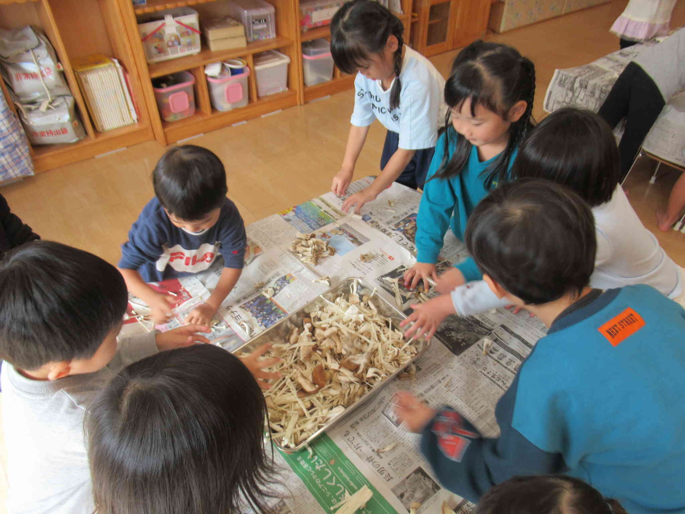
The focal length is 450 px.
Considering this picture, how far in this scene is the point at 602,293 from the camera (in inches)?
27.1

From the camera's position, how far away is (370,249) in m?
1.28

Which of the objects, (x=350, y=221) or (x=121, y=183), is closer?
(x=350, y=221)

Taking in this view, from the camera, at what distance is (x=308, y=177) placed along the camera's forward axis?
93.1 inches

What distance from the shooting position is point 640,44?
2688 mm

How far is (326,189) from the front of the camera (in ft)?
7.47

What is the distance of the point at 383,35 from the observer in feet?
3.98

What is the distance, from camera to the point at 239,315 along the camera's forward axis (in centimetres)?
111

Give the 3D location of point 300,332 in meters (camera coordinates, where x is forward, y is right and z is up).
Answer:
(1.04, -0.10, -0.17)

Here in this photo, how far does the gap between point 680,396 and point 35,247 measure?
0.93 meters

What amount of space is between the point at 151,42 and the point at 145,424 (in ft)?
7.89

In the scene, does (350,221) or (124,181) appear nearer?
(350,221)

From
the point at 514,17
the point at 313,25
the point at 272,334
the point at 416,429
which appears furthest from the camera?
the point at 514,17

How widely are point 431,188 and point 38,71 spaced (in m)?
2.07

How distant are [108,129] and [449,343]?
2.36 meters

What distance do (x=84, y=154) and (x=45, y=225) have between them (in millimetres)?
604

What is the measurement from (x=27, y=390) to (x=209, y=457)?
1.17ft

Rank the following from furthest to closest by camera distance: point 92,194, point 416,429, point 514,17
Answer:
1. point 514,17
2. point 92,194
3. point 416,429

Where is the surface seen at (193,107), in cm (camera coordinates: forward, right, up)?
(268, -88, 89)

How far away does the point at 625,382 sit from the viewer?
606mm

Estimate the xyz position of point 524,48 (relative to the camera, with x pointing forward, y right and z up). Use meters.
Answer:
(3.76, 1.51, 1.73)

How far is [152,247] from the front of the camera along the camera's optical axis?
1.13 meters

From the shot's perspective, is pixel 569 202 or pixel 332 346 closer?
pixel 569 202
